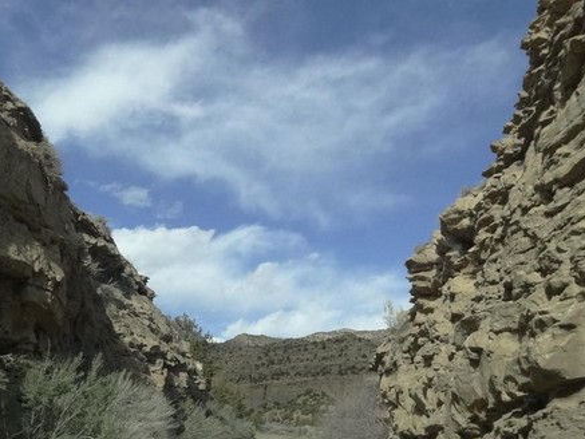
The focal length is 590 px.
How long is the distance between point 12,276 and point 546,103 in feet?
43.9

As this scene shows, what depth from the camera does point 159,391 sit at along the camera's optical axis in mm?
23741

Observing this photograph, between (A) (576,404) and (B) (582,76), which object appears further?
(B) (582,76)

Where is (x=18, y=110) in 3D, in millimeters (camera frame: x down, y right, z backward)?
(-3537, -8919, -19233)

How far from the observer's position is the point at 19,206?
48.1 ft

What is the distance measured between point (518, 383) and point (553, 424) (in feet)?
5.19

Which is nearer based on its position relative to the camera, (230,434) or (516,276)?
(516,276)

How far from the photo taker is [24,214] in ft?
48.8

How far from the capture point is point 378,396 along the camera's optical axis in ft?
89.6

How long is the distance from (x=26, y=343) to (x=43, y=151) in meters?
8.21

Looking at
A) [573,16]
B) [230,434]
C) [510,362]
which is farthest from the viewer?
[230,434]

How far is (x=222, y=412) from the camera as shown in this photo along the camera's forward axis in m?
37.8

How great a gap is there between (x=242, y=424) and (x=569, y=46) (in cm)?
3440

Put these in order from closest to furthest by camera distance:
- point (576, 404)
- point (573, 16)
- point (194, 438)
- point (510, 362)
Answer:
point (576, 404)
point (510, 362)
point (573, 16)
point (194, 438)

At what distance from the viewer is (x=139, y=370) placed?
2380cm

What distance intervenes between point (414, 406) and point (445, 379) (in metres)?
3.45

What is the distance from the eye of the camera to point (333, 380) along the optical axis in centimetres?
7749

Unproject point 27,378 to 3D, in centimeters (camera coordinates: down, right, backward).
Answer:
(335, -559, -1232)

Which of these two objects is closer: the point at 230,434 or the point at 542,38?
the point at 542,38

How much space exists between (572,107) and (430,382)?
28.9ft

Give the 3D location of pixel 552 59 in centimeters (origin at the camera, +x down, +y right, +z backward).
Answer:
(-382, 621, -1439)

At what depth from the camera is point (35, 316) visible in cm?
1458

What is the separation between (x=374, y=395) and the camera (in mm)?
28416
